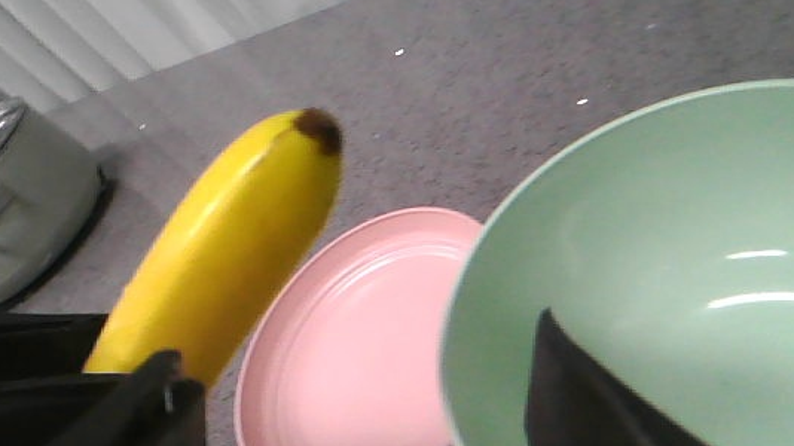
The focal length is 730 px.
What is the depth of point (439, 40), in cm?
67.7
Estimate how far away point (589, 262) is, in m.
0.340
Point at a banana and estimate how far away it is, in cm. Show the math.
Position in the image: (247, 222)
Edges: (170, 217), (278, 291)
Apparent size = √((278 - 170)² + (291 - 217)²) = 131 px
Physical size ≈ 3.9 cm
Depth = focal length · physical size / apparent size = 730 · 3.9 / 131 = 21.7 cm
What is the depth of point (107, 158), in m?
1.023
